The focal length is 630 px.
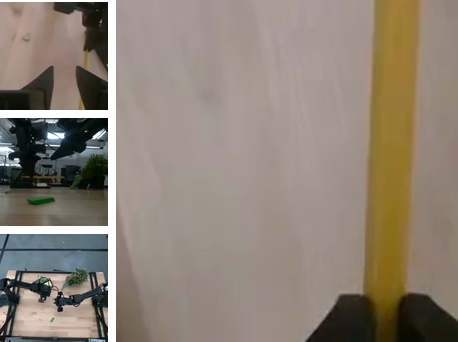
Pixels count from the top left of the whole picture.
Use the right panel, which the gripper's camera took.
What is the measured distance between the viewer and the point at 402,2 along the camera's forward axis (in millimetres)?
104

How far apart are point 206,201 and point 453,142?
6.5 cm

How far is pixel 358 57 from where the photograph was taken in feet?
0.512

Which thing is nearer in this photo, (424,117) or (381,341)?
(381,341)

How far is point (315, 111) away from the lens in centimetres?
15.9

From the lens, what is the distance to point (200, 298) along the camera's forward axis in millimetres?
167

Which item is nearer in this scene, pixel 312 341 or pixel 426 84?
pixel 312 341

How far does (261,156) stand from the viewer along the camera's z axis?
16.2 centimetres

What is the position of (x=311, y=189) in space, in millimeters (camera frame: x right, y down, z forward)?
(6, 5, 160)

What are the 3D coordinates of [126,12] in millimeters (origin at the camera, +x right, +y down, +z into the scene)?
(-41, -41, 169)

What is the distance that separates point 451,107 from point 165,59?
2.90 inches

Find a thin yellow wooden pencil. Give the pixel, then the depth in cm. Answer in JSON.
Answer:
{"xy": [390, 94], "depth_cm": 10.5}

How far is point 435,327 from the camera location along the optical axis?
3.44 inches

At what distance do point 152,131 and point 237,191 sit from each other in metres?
0.028

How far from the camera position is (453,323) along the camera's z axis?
8.9cm

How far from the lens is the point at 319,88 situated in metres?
0.158
